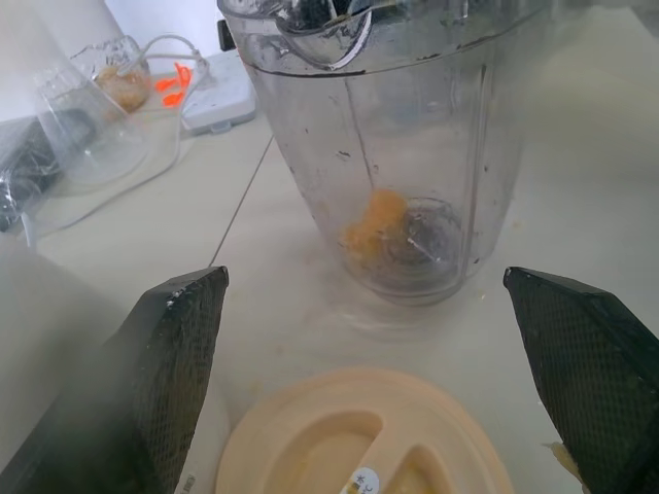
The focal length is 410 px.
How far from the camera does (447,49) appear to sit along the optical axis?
117 mm

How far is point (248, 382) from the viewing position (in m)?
0.235

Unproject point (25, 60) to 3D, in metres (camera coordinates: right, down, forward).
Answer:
(-0.287, -0.179, 0.379)

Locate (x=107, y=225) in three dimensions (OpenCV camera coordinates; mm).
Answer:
(-209, -22, 382)

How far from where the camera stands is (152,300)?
0.233ft

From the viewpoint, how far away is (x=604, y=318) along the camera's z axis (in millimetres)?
67

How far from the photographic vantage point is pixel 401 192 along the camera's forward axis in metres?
0.167

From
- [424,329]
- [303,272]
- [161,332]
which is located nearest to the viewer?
[161,332]

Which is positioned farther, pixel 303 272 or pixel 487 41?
pixel 303 272

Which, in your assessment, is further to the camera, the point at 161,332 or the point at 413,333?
the point at 413,333

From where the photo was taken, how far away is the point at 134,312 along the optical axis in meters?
0.068

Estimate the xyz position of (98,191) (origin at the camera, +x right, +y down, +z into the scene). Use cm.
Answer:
(-24.4, -6.0, 42.6)

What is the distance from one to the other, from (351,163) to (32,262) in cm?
12.2

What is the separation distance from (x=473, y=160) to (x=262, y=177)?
0.255 m

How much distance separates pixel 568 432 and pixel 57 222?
462mm

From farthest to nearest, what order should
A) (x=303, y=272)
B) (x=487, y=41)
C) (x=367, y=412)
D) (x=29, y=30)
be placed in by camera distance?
(x=29, y=30), (x=303, y=272), (x=367, y=412), (x=487, y=41)

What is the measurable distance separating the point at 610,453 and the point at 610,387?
10 mm

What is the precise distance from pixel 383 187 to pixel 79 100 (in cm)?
41.8

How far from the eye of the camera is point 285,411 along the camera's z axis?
7.81 inches

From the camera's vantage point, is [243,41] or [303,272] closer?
[243,41]

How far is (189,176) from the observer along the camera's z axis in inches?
16.13

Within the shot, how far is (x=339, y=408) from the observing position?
19.2 centimetres

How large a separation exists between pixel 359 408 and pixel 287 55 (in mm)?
152
